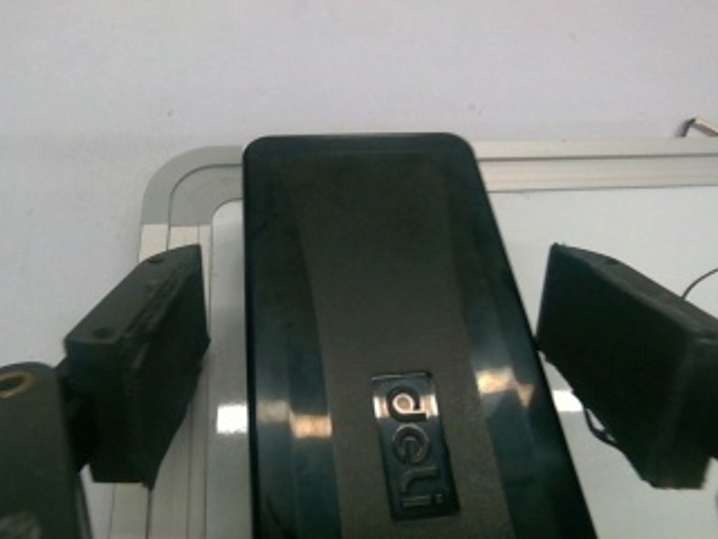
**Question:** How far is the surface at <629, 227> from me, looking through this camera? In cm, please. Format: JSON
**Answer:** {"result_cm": 13.9}

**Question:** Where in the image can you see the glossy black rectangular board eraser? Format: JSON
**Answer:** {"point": [387, 337]}

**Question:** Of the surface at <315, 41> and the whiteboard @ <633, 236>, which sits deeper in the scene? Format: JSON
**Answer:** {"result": "surface at <315, 41>"}

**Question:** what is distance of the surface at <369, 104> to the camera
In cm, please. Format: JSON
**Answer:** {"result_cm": 16.4}

